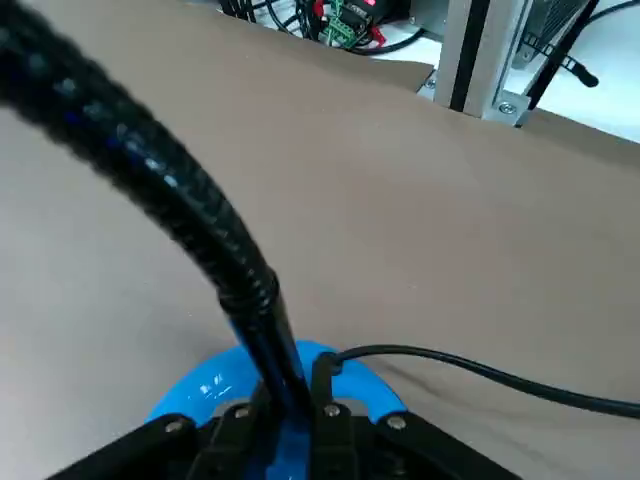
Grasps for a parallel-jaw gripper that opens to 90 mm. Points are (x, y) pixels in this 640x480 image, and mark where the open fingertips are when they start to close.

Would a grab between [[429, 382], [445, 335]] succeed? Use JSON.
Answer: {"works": true}

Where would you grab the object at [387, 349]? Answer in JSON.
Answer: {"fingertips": [[419, 383], [421, 328]]}

